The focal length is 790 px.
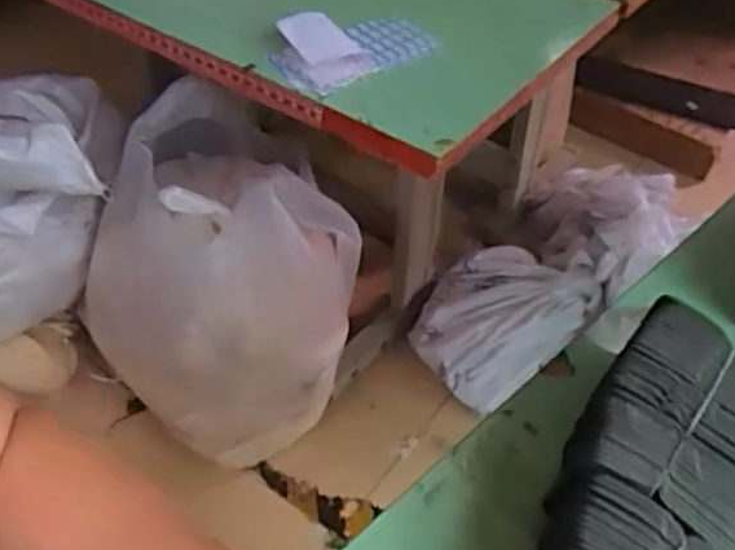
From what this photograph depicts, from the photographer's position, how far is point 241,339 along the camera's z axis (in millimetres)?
1329

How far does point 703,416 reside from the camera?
616 millimetres

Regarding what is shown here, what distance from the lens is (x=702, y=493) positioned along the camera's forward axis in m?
0.577

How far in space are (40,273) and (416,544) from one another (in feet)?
3.447

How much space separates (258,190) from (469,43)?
447mm

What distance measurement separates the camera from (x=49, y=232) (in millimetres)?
1409

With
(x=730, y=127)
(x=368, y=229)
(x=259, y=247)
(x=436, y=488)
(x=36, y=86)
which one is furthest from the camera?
(x=730, y=127)

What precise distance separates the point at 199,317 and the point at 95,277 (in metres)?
0.253

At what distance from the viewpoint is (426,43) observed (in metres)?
1.185

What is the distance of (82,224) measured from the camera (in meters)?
1.455

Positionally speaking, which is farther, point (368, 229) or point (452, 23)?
point (368, 229)

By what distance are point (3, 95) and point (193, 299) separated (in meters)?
0.632

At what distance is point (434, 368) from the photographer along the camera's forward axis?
63.45 inches

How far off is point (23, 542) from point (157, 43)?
0.951 meters

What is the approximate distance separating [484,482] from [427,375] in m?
0.939

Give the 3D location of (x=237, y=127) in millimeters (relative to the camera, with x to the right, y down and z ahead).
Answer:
(-239, -271, 1459)

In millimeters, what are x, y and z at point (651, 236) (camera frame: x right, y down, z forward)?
(568, -78, 1586)

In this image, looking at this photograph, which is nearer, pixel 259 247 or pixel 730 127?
pixel 259 247

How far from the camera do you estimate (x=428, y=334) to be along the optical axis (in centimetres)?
164.1

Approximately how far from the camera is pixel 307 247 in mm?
1260

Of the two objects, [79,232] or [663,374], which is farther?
[79,232]

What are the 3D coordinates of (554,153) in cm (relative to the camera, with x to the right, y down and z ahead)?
(47.4, -30.9, 201.5)

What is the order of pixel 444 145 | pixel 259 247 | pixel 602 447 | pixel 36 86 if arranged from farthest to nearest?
pixel 36 86 → pixel 259 247 → pixel 444 145 → pixel 602 447
